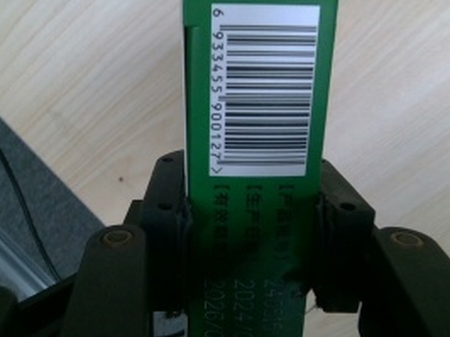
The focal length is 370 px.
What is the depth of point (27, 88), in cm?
24.9
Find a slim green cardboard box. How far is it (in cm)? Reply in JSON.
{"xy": [259, 36], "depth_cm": 7.3}
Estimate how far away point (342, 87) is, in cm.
23.0
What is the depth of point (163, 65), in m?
0.236
